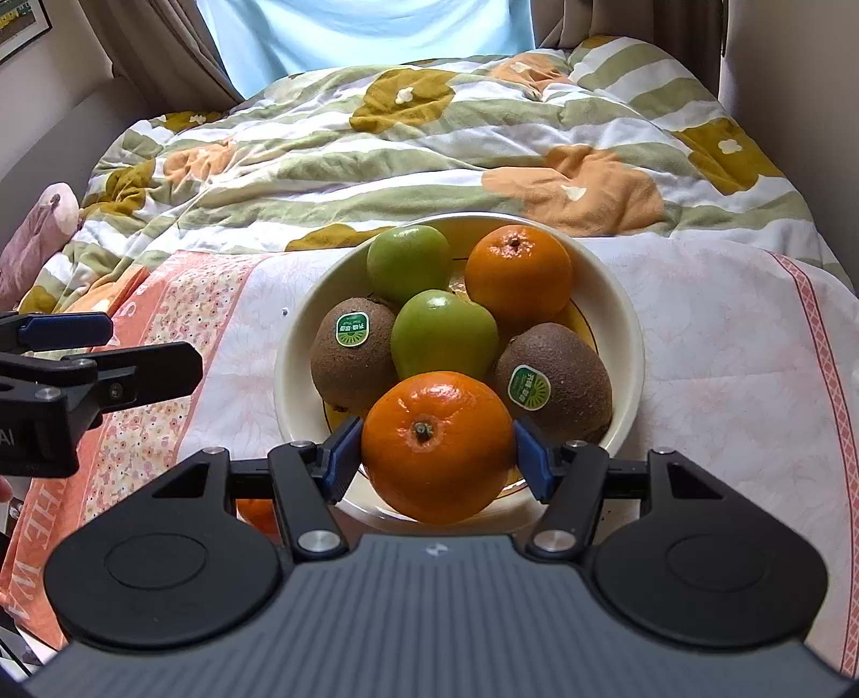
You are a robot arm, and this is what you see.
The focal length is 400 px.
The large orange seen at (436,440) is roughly 1.9 inches across.
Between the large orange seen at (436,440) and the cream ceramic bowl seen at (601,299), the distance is 5.8 inches.
